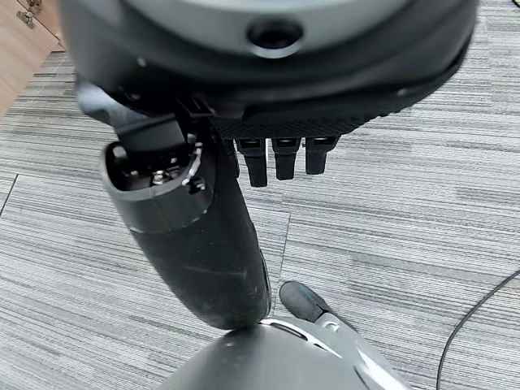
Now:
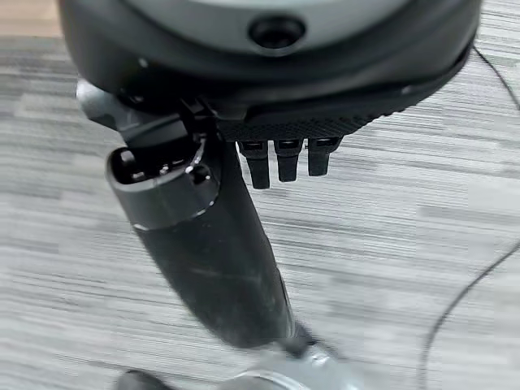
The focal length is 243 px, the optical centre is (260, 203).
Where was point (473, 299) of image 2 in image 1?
[513, 290]
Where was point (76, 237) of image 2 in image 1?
hidden
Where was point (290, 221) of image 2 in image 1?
[314, 201]
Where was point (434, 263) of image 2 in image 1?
[469, 250]
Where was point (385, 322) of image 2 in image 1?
[408, 305]
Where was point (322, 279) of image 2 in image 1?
[343, 257]
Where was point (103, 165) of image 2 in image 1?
hidden
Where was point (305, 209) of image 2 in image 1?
[330, 190]
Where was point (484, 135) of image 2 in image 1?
out of view
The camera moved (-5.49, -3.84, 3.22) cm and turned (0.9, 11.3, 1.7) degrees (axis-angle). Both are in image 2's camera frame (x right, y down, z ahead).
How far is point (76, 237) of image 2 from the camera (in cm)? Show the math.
In image 1: hidden, so can't triangulate
Estimated depth ~ 55.5 cm
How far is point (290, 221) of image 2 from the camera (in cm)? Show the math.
In image 1: (314, 201)
Lens distortion: small
With the camera's turn undone = (314, 201) rotated by (-0.9, -11.3, -1.7) degrees = (265, 204)
Shift in x = 265 - 290 = -25 px
Pixels from centre = 265 - 260 = 5 px
Depth = (focal length * move right - pixels from centre * move ahead) / shift = (243 * (-5.49) - 5 * 3.22) / (-25) = (-1334.07 - 16.1) / (-25) = -1350.17 / (-25) = 54.0 cm
